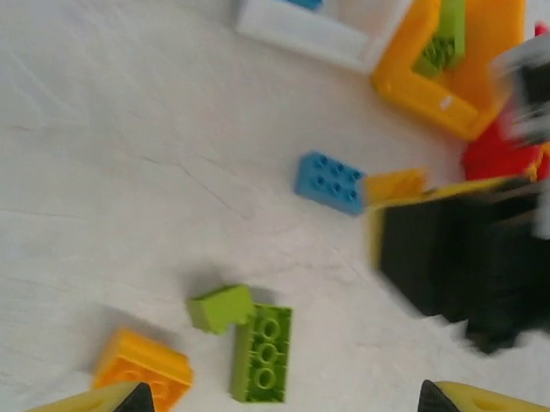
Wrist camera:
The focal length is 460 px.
[request] Looking at this photo, is the orange brick at x=143, y=366 or the blue brick at x=329, y=181 farther from where the picture was taken?
[reply] The more distant is the blue brick.
[request] What depth does the camera see pixel x=360, y=315 at? Roughly is fine.
[reply] The camera is 365 millimetres from pixel x=360, y=315.
[request] Measure how far pixel x=300, y=347 and pixel x=109, y=12 are from each other. Roughly is fine.
[reply] About 266 millimetres.
[request] Does pixel x=300, y=347 or pixel x=248, y=298 sit farther from the camera?
[reply] The more distant is pixel x=300, y=347.
[request] Depth to the green bricks at x=263, y=352, please. Roughly is fine.
[reply] Roughly 301 millimetres.
